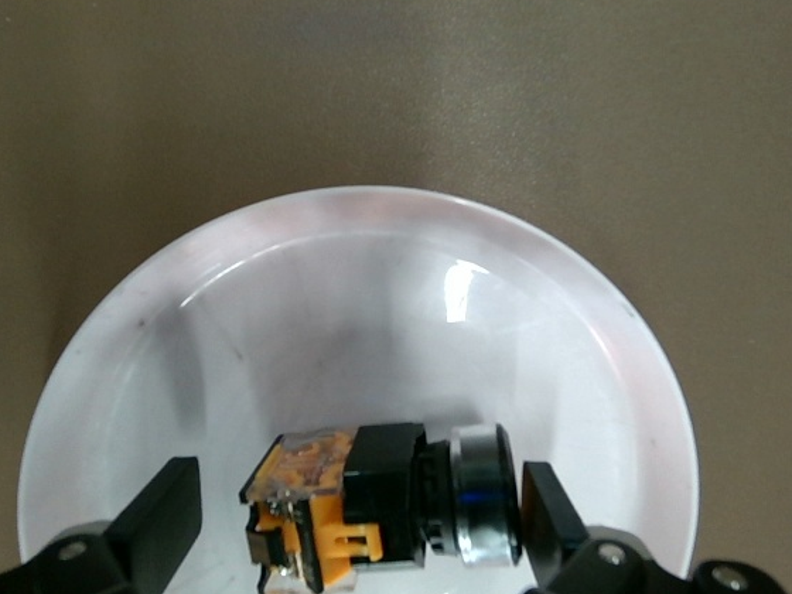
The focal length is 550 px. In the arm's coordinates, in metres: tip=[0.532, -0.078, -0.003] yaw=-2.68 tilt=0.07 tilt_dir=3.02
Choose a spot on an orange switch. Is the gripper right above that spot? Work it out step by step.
Orange switch: pixel (369, 507)
Where the gripper would land: (366, 474)
Gap right in the image ≈ 0.001 m
Gap up in the image ≈ 0.008 m, after correcting for the viewing angle (in raw pixels, the point is below the landing spot)
Image right, in the arm's axes = (cos(yaw), sin(yaw)) = (cos(-2.68), sin(-2.68)) = (-0.895, -0.445)
Image up, in the arm's axes = (-sin(yaw), cos(yaw)) = (0.445, -0.895)
Move = gap right · image right + gap up · image up = 0.001 · (-0.895, -0.445) + 0.008 · (0.445, -0.895) = (0.003, -0.008) m
Goal = tip + move = (0.532, -0.078) + (0.003, -0.008) = (0.535, -0.086) m
Distance to move = √(0.003² + (-0.008)²) = 0.009 m
Lined up (within 0.02 m)? 0.009 < 0.02, so yes
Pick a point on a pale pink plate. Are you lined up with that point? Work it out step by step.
Pale pink plate: pixel (369, 217)
Where the gripper would land: (366, 474)
Gap right in the image ≈ 0.003 m
Gap up in the image ≈ 0.076 m
Image right, in the arm's axes = (cos(yaw), sin(yaw)) = (cos(-2.68), sin(-2.68)) = (-0.895, -0.445)
Image up, in the arm's axes = (-sin(yaw), cos(yaw)) = (0.445, -0.895)
Move = gap right · image right + gap up · image up = 0.003 · (-0.895, -0.445) + 0.076 · (0.445, -0.895) = (0.031, -0.069) m
Goal = tip + move = (0.532, -0.078) + (0.031, -0.069) = (0.563, -0.147) m
Distance to move = √(0.031² + (-0.069)²) = 0.076 m
Lined up (within 0.02 m)? 0.076 ≥ 0.02, so no
